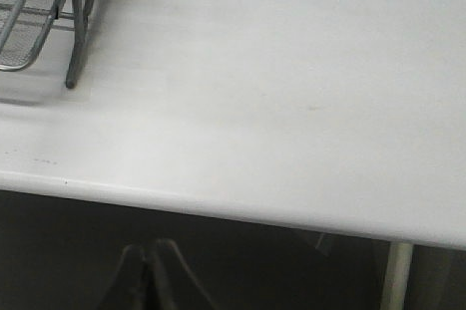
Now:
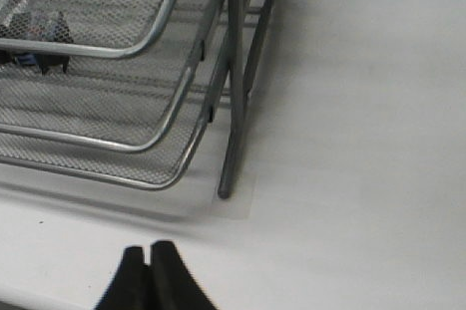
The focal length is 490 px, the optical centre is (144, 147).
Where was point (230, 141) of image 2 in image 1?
[74, 49]
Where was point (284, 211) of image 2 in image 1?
[114, 95]
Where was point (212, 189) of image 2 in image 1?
[61, 83]
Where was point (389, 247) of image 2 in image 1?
[182, 113]
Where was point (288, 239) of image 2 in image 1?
[116, 112]
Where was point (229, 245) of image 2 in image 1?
[73, 118]
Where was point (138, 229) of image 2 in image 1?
[1, 111]
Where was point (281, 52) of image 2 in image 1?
out of view
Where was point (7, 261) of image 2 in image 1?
out of view
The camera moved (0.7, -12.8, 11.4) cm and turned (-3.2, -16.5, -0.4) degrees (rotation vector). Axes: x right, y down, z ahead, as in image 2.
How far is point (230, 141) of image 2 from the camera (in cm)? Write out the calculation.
Same point in image 1: (74, 49)
Lens distortion: small
Corrected for the turn = (74, 49) rotated by (3.2, 16.5, 0.4) degrees = (217, 20)
Parallax in y = 20 - 141 = -121 px
Pixels from centre = 20 - 147 = -127 px
Depth = (focal length * move down - pixels from centre * move ahead) / parallax = (490 * (-12.8) - (-127) * 11.4) / (-121) = (-6272 - (-1447.8)) / (-121) = -4824.2 / (-121) = 39.9 cm
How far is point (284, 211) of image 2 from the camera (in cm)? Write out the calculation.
Same point in image 1: (114, 95)
Lens distortion: small
Corrected for the turn = (114, 95) rotated by (3.2, 16.5, 0.4) degrees = (258, 66)
Parallax in y = 66 - 211 = -145 px
Pixels from centre = 66 - 147 = -81 px
Depth = (focal length * move down - pixels from centre * move ahead) / parallax = (490 * (-12.8) - (-81) * 11.4) / (-145) = (-6272 - (-923.4)) / (-145) = -5348.6 / (-145) = 36.9 cm
